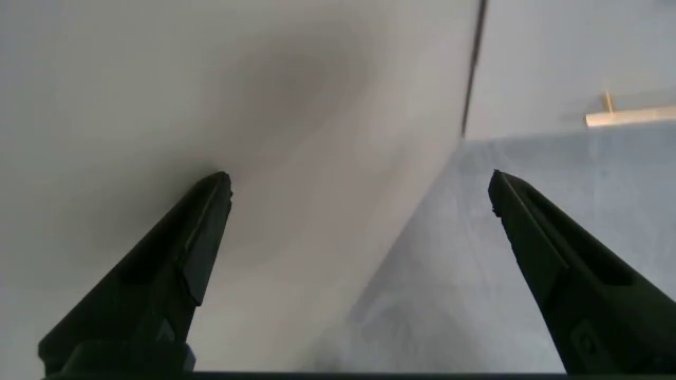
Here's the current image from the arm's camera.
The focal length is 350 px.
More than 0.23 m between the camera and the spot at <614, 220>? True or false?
true
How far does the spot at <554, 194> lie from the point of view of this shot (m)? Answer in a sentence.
The range from the camera to the spot at <554, 194> is 0.575 m.
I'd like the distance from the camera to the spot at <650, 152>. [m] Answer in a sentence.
From where the picture was taken, the spot at <650, 152> is about 0.541 m away.
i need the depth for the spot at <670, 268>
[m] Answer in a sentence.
The depth at the spot at <670, 268> is 0.505 m.
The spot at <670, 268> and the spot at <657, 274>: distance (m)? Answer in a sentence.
The estimated distance from the spot at <657, 274> to the spot at <670, 268> is 0.018 m.
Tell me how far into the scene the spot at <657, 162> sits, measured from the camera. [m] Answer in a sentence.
The depth at the spot at <657, 162> is 0.535 m.
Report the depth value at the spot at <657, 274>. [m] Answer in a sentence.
The spot at <657, 274> appears at a camera distance of 0.510 m.
